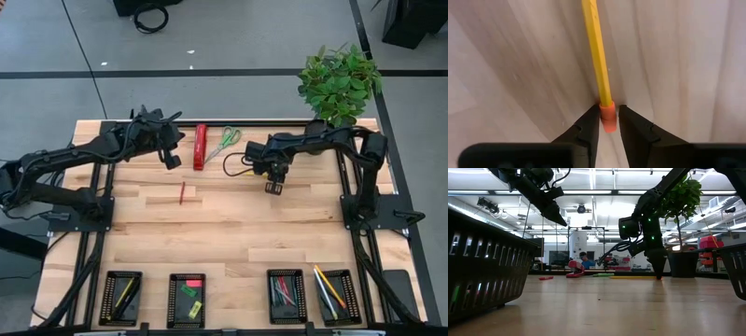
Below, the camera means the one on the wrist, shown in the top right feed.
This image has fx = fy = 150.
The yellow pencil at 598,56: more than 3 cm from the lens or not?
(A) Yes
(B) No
A
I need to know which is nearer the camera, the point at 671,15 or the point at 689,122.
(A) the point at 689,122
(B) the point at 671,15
B
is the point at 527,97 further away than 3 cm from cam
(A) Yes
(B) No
A
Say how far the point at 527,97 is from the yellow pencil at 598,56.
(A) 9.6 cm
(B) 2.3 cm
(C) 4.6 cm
C
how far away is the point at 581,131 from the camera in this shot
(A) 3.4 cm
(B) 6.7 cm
B
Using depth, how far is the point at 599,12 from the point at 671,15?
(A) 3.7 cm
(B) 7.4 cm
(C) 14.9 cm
A
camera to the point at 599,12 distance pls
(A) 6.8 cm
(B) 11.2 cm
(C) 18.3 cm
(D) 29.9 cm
A
